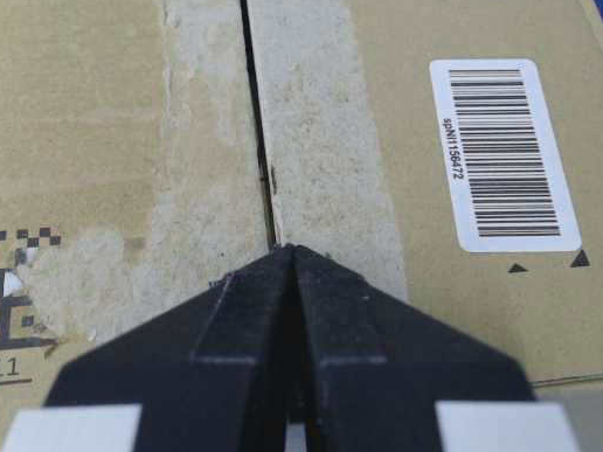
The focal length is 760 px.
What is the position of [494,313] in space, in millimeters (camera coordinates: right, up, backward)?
(44, -20, -173)

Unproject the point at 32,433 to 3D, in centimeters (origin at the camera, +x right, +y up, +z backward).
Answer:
(-2.8, -2.2, -7.9)

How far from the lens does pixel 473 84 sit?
0.21m

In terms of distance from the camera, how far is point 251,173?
0.19 metres

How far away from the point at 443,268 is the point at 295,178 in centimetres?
4.3

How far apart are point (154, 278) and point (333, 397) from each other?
0.334 ft

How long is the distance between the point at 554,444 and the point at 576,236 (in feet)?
0.38

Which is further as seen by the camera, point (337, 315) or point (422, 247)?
point (422, 247)

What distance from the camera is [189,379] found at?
0.09 meters

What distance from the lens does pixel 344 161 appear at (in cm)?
19.3

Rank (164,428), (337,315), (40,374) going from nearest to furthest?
(164,428) → (337,315) → (40,374)

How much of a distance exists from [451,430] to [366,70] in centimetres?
14.4

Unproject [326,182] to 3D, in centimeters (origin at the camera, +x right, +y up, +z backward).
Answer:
(0.6, 1.1, -19.0)

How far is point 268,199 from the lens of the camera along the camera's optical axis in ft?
0.62

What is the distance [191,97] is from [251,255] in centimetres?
5.1

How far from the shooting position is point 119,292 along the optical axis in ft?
0.57

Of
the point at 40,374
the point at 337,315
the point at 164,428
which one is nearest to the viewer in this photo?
the point at 164,428

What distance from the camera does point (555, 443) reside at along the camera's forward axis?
0.08m

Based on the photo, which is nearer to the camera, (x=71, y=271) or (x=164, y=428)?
(x=164, y=428)

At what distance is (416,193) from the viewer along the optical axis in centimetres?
18.9

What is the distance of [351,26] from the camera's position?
0.714ft

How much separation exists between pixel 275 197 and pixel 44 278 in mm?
58
